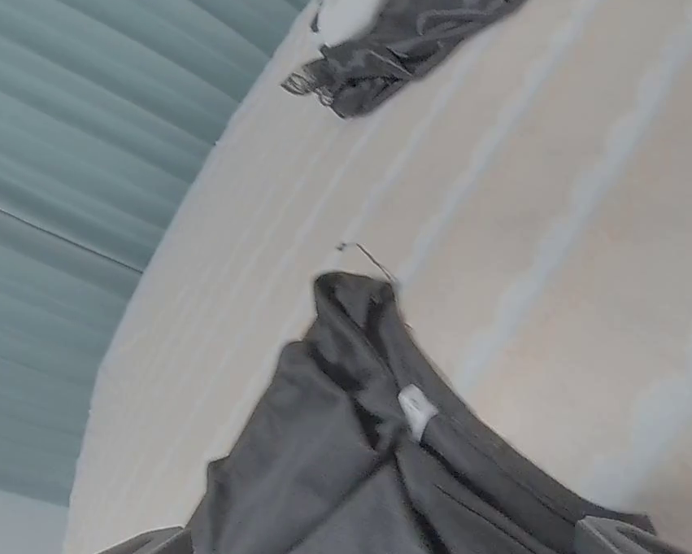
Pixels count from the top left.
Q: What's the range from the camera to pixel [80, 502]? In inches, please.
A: 31.8 in
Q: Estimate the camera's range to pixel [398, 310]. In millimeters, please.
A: 223 mm
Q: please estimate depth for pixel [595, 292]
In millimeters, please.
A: 138 mm
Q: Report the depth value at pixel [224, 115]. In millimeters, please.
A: 1553 mm
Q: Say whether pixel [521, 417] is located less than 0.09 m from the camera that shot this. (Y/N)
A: N
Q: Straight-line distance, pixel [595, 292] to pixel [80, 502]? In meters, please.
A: 1.103 m
